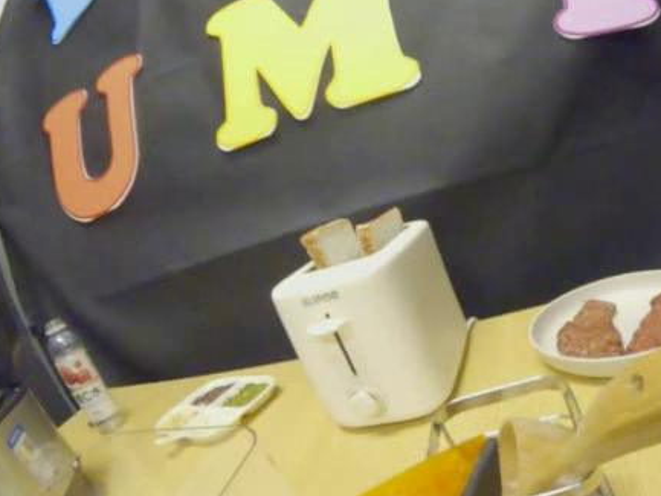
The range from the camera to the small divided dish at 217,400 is 60.4 cm.
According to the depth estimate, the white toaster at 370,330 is 39.4 cm from the camera.
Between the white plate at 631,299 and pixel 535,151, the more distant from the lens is pixel 535,151.
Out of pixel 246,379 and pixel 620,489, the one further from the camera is pixel 246,379.
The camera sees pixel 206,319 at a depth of 85.0 cm.
